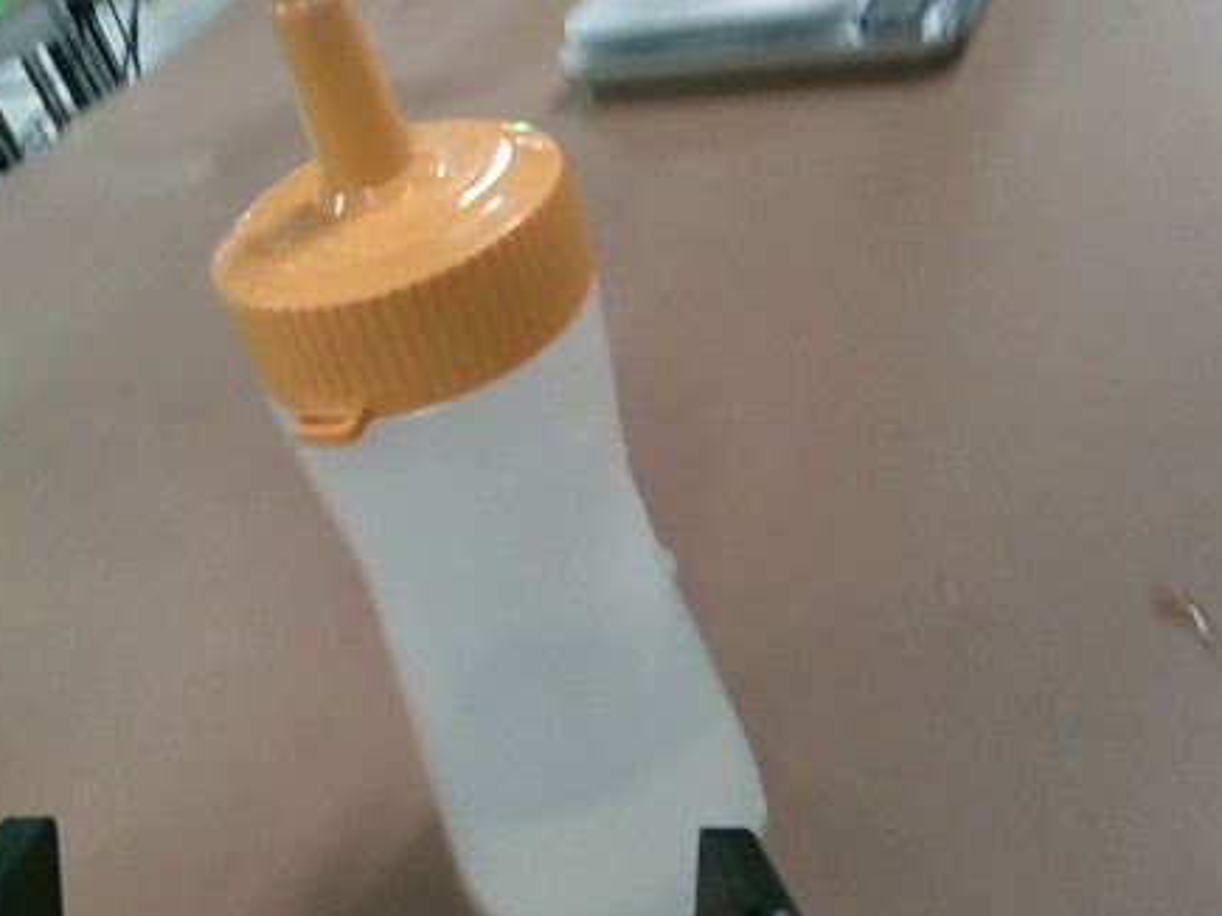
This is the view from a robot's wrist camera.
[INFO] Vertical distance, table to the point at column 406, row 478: 12.9cm.
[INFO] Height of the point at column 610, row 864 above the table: 2.9cm.
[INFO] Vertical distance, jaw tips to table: 8.3cm.
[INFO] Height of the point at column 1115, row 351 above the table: 0.0cm.
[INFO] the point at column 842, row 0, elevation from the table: 3.0cm.
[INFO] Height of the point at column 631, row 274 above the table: 0.0cm.
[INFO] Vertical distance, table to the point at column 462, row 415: 13.8cm.
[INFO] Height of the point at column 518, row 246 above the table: 15.6cm.
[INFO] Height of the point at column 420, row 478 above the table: 12.9cm.
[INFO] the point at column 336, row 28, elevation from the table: 18.5cm.
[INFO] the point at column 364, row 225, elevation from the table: 16.3cm.
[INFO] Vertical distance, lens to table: 22.2cm.
